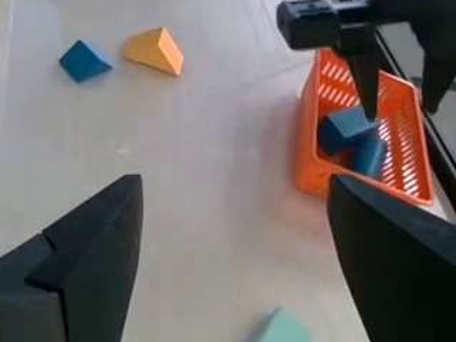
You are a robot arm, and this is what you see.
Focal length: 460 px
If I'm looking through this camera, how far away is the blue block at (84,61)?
405 mm
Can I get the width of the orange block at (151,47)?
36 mm
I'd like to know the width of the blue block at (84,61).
32 mm
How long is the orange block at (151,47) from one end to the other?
53 mm
